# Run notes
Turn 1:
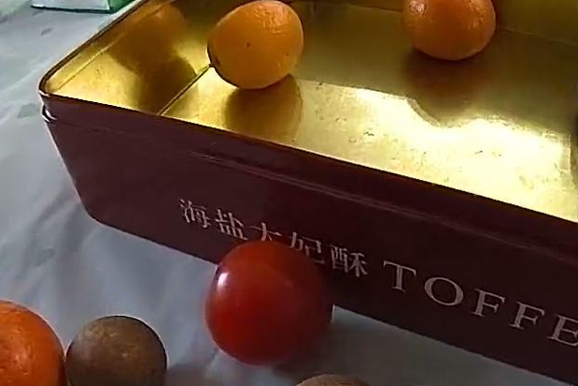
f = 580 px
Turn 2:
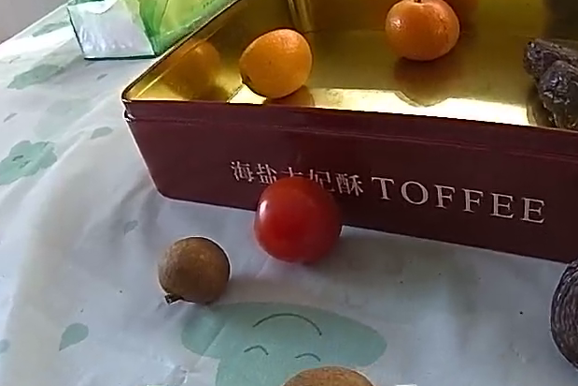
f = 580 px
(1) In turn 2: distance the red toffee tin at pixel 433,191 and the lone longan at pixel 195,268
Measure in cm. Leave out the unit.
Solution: 8.6
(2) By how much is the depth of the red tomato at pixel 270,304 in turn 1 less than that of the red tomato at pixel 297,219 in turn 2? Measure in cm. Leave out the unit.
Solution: 6.5
